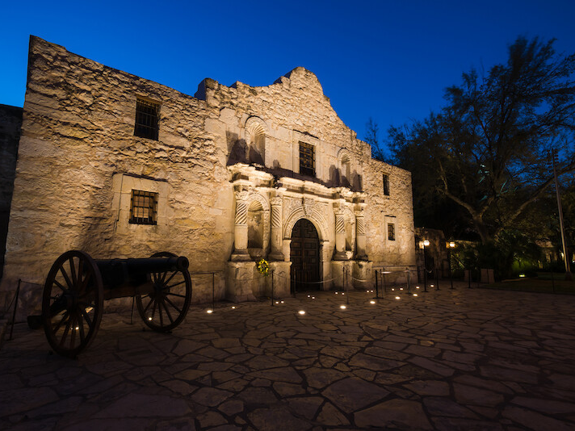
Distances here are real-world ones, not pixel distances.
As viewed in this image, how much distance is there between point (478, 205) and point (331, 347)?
56.2 feet

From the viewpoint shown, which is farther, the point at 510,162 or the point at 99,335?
the point at 510,162

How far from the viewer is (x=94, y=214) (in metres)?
6.50

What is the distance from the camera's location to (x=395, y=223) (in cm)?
1464

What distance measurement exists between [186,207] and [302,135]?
563 centimetres

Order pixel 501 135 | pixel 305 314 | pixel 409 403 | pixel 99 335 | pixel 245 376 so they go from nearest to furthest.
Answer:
1. pixel 409 403
2. pixel 245 376
3. pixel 99 335
4. pixel 305 314
5. pixel 501 135

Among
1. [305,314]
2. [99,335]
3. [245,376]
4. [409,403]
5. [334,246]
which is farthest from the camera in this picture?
[334,246]

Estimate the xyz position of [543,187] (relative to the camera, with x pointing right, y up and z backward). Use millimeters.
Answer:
(13091, 1426, -14845)

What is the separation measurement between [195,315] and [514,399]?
18.7ft

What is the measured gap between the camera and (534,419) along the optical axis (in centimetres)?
242

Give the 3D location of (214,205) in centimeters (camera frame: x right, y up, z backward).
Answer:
(-225, 31, -859)

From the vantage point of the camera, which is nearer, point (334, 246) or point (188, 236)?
point (188, 236)

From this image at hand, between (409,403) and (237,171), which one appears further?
(237,171)

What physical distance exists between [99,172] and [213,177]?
299 cm

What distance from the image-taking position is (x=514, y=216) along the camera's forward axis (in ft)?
51.7

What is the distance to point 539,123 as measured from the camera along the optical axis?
14.7m

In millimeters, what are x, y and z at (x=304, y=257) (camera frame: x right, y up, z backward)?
(637, -1625, -11078)

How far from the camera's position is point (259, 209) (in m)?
9.89

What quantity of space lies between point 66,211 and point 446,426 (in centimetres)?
753

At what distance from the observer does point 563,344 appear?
179 inches

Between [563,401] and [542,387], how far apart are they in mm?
326

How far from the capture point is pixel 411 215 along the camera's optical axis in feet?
50.7

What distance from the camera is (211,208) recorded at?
8530mm
